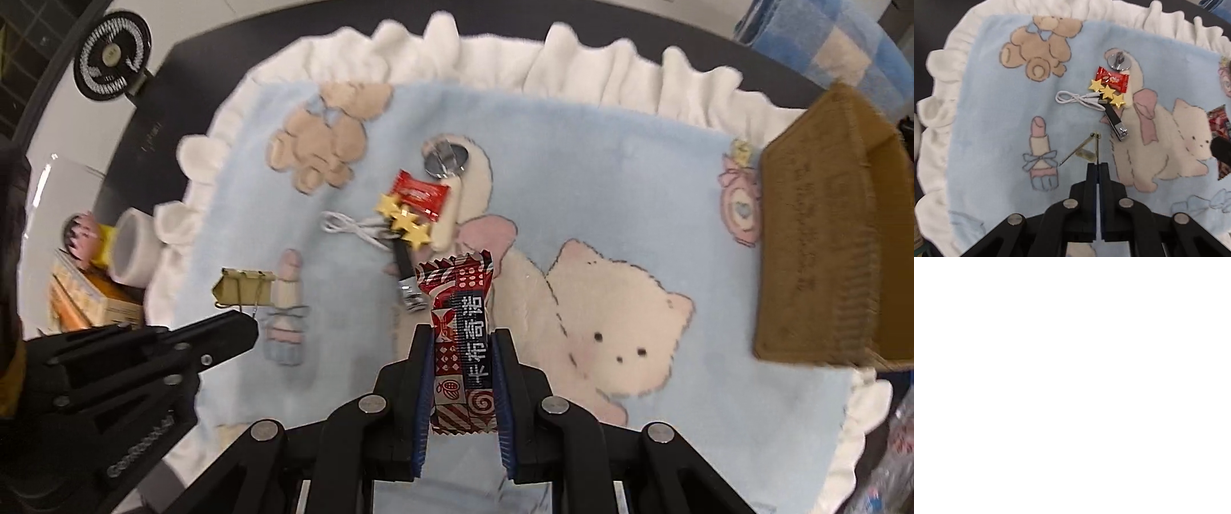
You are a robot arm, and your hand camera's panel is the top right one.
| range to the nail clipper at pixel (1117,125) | 24.1 cm. |
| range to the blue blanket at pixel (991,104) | 23.7 cm. |
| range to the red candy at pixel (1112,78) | 24.8 cm. |
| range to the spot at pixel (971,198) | 21.5 cm. |
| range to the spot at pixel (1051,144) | 23.7 cm. |
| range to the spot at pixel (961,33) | 25.4 cm. |
